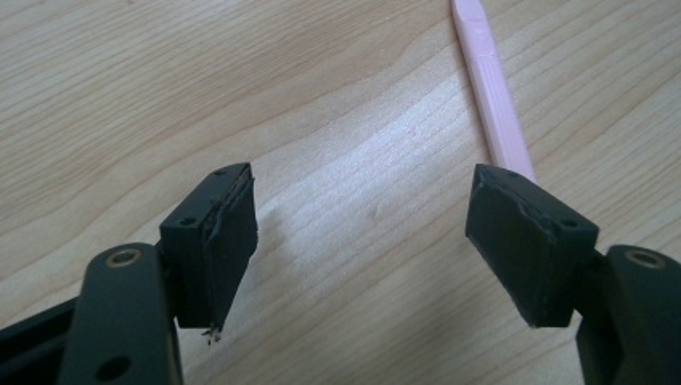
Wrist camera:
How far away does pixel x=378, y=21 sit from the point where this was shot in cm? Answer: 14.9
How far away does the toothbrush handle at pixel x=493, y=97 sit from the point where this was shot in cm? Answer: 13.8
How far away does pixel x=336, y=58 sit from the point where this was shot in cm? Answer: 14.4
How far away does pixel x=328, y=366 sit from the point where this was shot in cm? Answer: 11.3
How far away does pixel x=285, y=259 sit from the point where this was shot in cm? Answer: 12.2
